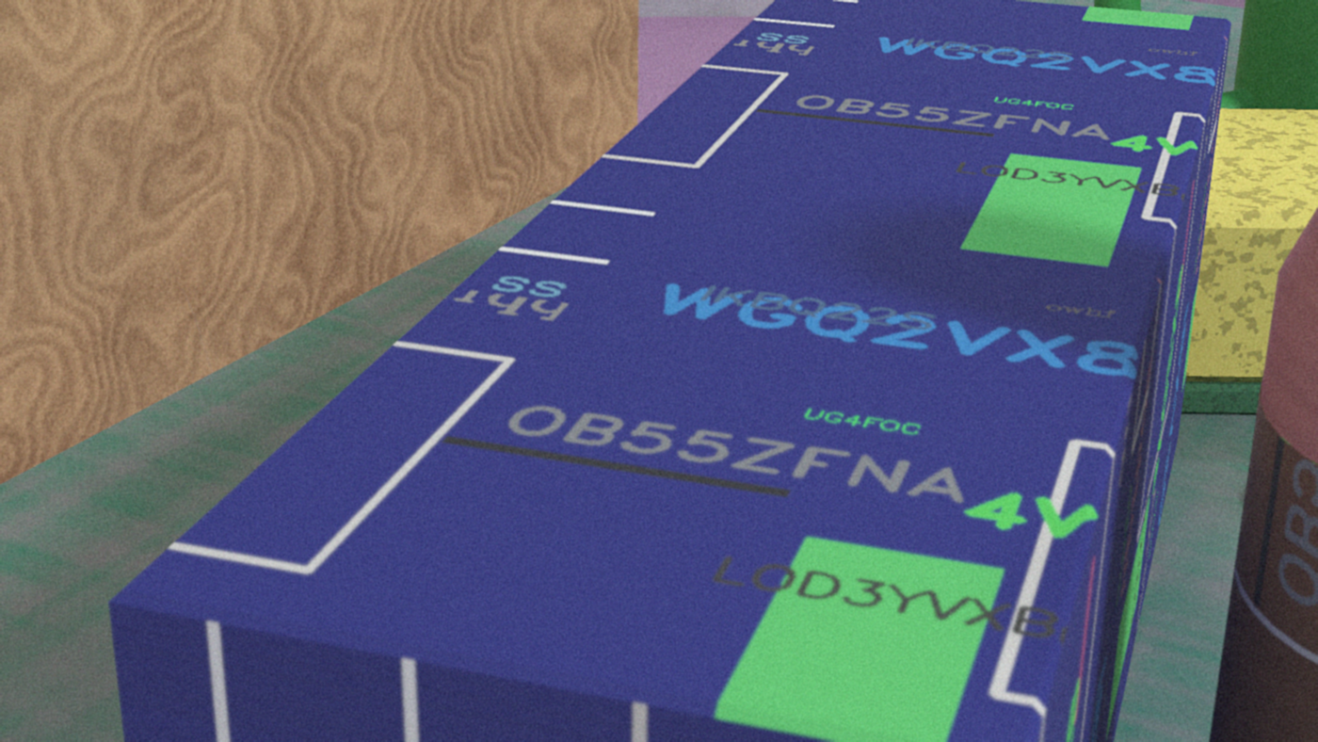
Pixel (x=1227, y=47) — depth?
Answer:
32.3cm
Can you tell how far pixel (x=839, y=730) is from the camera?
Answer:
14.5cm
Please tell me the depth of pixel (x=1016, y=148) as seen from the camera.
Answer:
26.5cm
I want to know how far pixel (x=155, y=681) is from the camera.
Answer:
16.3cm
